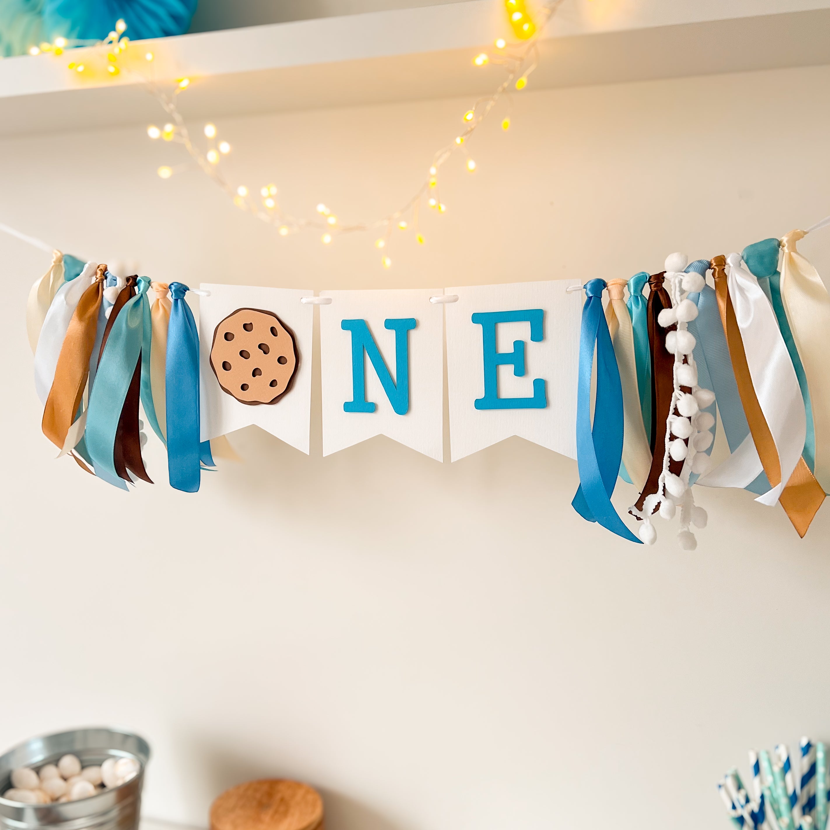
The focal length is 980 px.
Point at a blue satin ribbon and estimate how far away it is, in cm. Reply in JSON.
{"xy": [606, 419], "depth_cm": 79.7}
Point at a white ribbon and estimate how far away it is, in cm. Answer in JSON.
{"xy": [58, 328], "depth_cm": 91.7}
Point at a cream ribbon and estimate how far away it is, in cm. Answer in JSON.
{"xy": [630, 386], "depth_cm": 81.8}
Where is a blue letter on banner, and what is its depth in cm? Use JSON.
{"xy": [509, 359], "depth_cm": 83.9}
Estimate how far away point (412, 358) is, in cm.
86.5
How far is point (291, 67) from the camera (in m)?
0.88
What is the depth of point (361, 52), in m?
0.86
